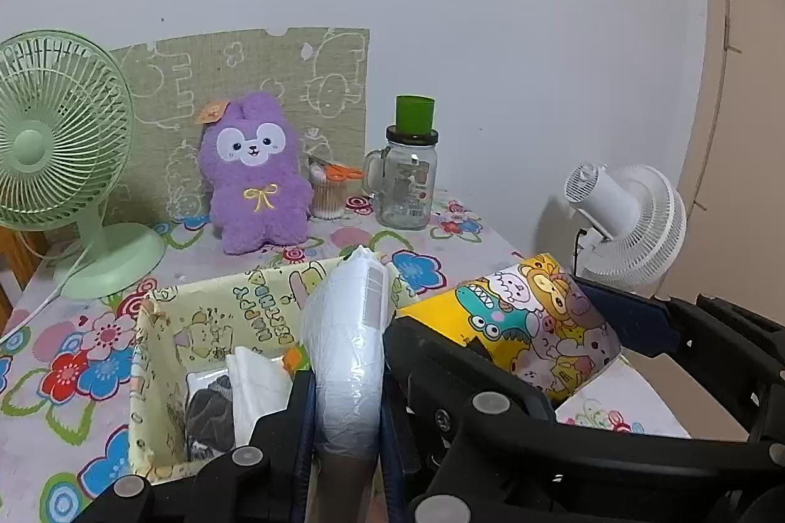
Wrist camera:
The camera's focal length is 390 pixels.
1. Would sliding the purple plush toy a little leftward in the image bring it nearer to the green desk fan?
yes
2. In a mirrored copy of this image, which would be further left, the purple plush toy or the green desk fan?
the purple plush toy
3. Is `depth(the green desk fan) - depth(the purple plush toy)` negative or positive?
negative
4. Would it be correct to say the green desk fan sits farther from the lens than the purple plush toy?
no
